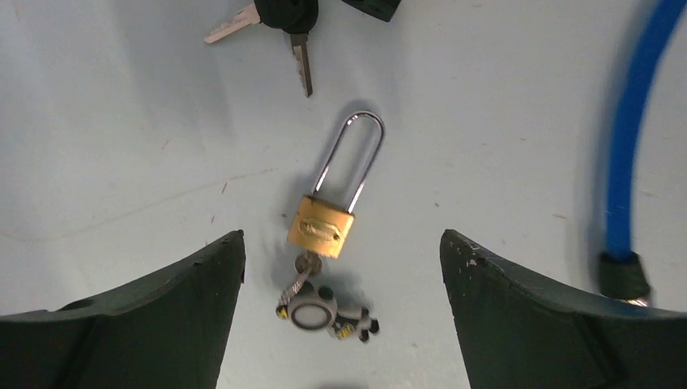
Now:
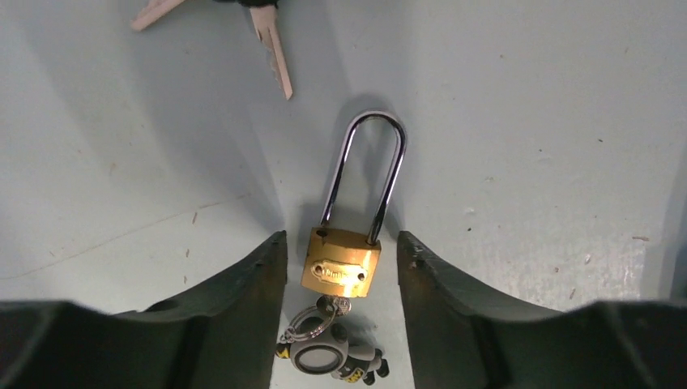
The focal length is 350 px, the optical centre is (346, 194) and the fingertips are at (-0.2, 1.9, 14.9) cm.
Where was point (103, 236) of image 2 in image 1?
[144, 201]
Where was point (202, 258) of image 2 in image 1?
[224, 224]
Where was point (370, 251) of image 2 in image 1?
[345, 216]
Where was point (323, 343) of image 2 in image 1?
[312, 302]
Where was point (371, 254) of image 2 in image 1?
[346, 219]
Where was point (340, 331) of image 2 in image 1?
[327, 292]
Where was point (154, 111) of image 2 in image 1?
[208, 100]
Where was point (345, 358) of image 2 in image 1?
[334, 316]
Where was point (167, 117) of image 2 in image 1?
[216, 106]
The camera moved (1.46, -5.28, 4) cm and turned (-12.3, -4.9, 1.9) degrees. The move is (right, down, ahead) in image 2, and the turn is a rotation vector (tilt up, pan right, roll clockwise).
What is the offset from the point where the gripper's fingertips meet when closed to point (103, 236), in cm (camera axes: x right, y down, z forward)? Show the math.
In image 1: (144, 201)
Lens distortion: small
Corrected for the turn = (144, 201) rotated by (12.3, 4.9, -1.9) degrees = (178, 132)
Shift in y = 132 − 236 = -104 px
Pixels from centre = 132 − 194 = -62 px
Depth = (focal length × move down − pixels from centre × move ahead) ÷ shift = (350 × (-5.28) − (-62) × 4) ÷ (-104) = (-1848 − (-248)) ÷ (-104) = -1600 ÷ (-104) = 15.4 cm
Right of the camera = (x − centre x) × depth ÷ focal length = (103 − 346) × 15.4 ÷ 350 = -10.7 cm
Down from the camera = (y − centre y) × depth ÷ focal length = (236 − 194) × 15.4 ÷ 350 = 1.8 cm
From the fingertips = (right, down, depth) − fingertips = (-10.7, 1.8, 15.4) − (-0.2, 1.9, 14.9) = (-10.5, -0.1, 0.5) cm
Would closing now pinch that exact spot? no
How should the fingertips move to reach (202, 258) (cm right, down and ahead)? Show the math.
In image 1: (224, 224)
Lens distortion: small
Corrected for the turn = (224, 224) rotated by (12.3, 4.9, -1.9) degrees = (256, 152)
Shift in y = 152 − 258 = -106 px
Pixels from centre = 152 − 194 = -42 px
Depth = (focal length × move down − pixels from centre × move ahead) ÷ shift = (350 × (-5.28) − (-42) × 4) ÷ (-106) = (-1848 − (-168)) ÷ (-106) = -1680 ÷ (-106) = 15.8 cm
Right of the camera = (x − centre x) × depth ÷ focal length = (202 − 346) × 15.8 ÷ 350 = -6.5 cm
Down from the camera = (y − centre y) × depth ÷ focal length = (258 − 194) × 15.8 ÷ 350 = 2.9 cm
From the fingertips = (right, down, depth) − fingertips = (-6.5, 2.9, 15.8) − (-0.2, 1.9, 14.9) = (-6.3, 1.0, 0.9) cm
Would closing now pinch that exact spot? no
